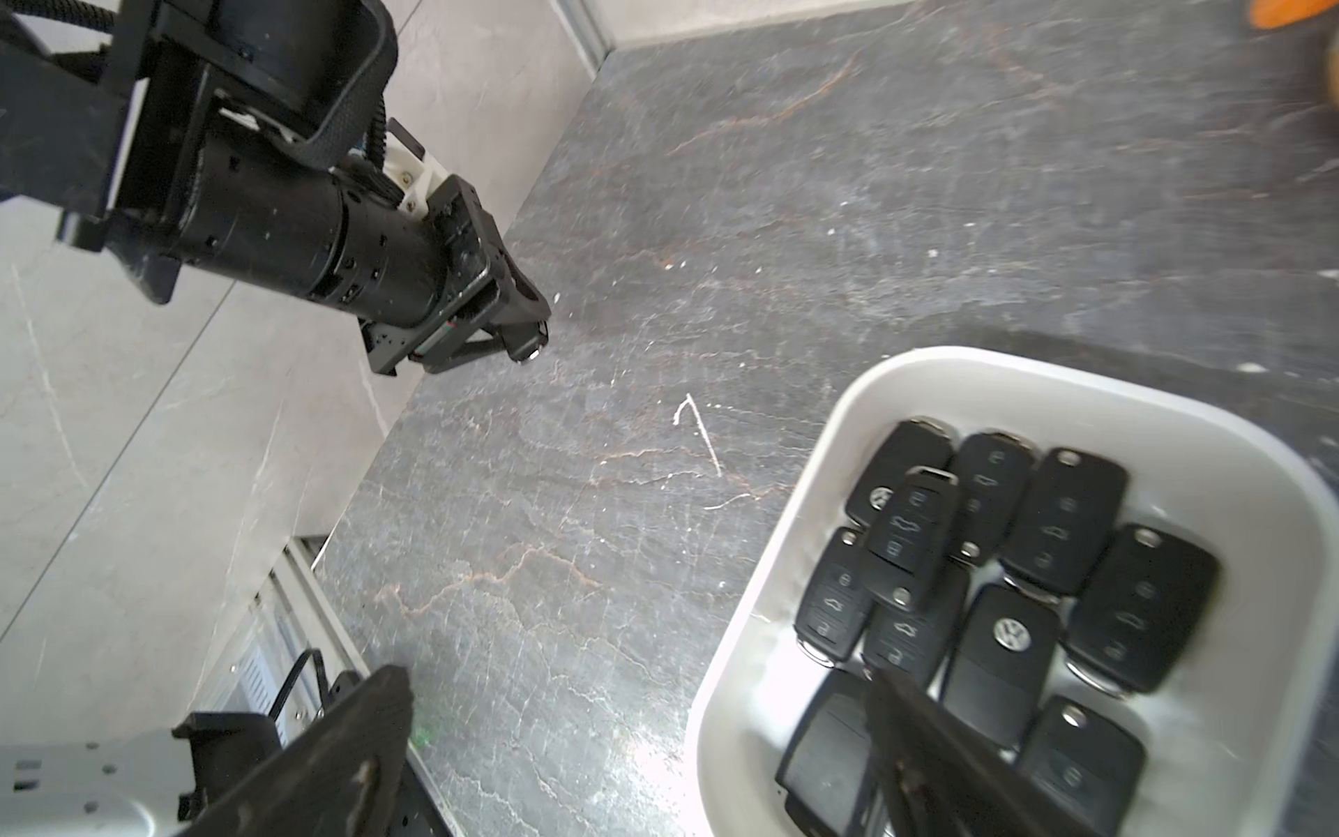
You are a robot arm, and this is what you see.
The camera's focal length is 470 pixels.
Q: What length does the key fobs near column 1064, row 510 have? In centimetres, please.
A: 6.4 centimetres
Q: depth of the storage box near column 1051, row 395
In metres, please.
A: 0.210 metres
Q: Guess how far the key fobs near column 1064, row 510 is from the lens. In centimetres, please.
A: 22.0 centimetres
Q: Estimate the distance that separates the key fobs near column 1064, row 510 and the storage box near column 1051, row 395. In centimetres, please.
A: 5.3 centimetres
